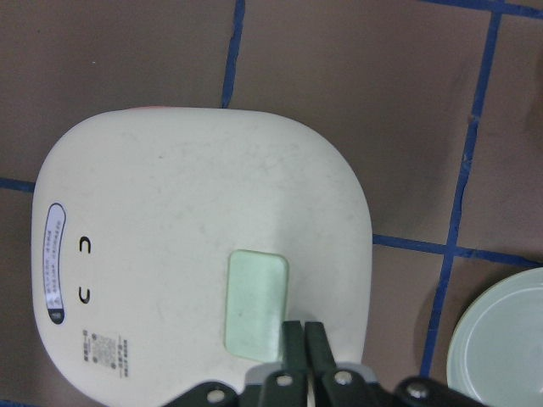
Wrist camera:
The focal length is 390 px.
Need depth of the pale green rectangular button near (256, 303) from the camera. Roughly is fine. About 8 in.
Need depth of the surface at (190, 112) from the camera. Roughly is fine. About 9 in.
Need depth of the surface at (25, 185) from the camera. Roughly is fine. About 16 in.
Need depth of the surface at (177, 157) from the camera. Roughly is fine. About 8 in.
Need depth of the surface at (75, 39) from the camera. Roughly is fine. About 15 in.
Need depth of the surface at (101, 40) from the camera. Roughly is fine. About 15 in.
